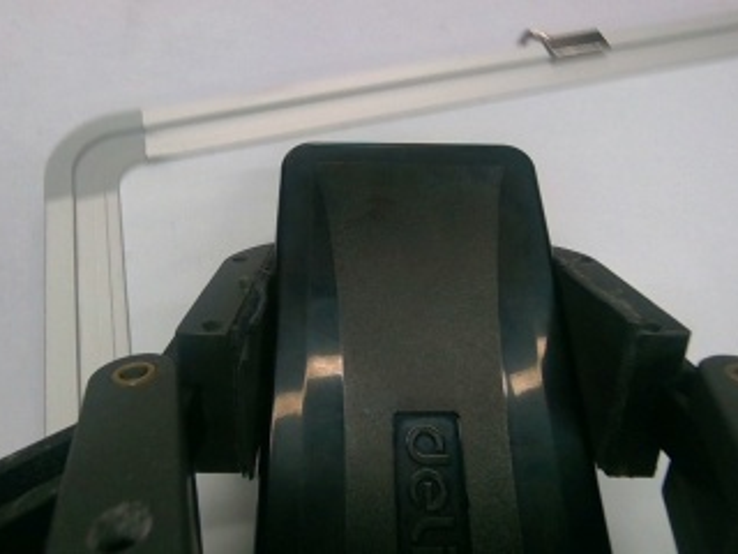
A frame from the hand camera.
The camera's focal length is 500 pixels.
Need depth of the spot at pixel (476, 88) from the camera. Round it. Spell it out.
fourteen centimetres
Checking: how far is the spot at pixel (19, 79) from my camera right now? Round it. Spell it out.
fifteen centimetres
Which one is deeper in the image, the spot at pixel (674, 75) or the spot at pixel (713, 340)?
the spot at pixel (674, 75)
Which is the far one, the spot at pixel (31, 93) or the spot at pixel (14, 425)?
the spot at pixel (31, 93)
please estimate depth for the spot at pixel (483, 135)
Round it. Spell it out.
fourteen centimetres
